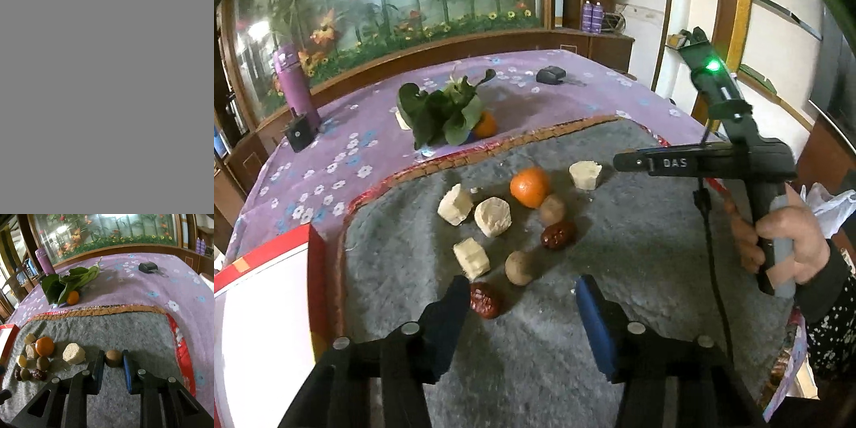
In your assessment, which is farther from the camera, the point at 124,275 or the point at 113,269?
the point at 113,269

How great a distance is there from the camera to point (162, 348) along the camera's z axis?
11.1 cm

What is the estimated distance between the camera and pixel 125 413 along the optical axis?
0.241ft

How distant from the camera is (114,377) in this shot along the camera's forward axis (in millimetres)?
106

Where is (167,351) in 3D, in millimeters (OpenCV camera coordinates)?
(75, 37, 107)

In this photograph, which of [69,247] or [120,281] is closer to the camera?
[120,281]

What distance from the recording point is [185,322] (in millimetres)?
129

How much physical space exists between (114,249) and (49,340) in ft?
3.899

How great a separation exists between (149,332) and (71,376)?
0.125 metres

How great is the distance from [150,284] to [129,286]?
53mm

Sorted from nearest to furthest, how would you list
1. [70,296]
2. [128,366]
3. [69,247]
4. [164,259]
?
[128,366] → [70,296] → [164,259] → [69,247]

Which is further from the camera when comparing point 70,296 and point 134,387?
point 70,296

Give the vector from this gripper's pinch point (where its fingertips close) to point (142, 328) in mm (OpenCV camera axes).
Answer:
(42, -33, 11)

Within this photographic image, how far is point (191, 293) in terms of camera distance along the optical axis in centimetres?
16.7

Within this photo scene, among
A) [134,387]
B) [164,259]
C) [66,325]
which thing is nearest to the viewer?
[134,387]

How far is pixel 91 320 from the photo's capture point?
172mm

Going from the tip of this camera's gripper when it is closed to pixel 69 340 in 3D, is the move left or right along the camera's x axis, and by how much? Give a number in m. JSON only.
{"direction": "left", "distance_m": 0.071}

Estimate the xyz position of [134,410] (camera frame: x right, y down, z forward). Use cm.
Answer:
(2.8, 9.6, 7.3)

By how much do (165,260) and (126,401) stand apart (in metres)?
0.476

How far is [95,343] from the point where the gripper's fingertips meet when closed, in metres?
0.033

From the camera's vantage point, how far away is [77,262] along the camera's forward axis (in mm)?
1123

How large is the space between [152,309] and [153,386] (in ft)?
0.381

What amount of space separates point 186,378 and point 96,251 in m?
1.301

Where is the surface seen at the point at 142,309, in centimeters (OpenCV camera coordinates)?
(5.4, -1.7, 14.9)

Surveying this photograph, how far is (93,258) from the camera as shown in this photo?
52.8cm

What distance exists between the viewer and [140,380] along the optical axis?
0.066 m

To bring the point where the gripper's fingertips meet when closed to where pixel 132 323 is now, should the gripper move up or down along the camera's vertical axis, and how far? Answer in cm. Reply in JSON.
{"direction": "up", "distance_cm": 4.1}
